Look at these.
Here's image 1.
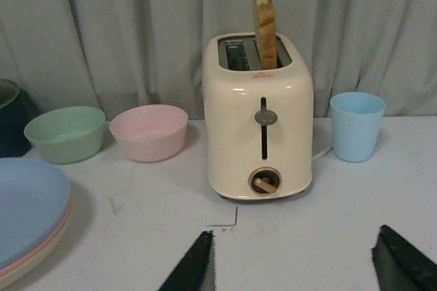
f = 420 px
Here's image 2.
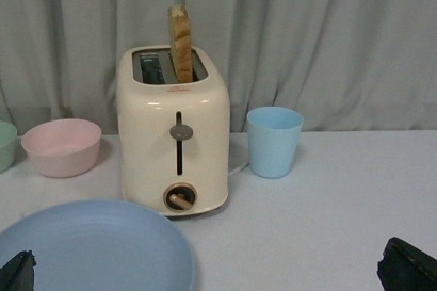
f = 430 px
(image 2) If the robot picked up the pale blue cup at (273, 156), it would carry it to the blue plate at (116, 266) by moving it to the left in the frame.
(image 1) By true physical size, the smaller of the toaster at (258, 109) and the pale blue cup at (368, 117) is the pale blue cup.
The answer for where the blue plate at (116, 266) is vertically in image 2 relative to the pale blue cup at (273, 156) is down.
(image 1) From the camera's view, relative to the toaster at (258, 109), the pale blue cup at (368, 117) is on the right.
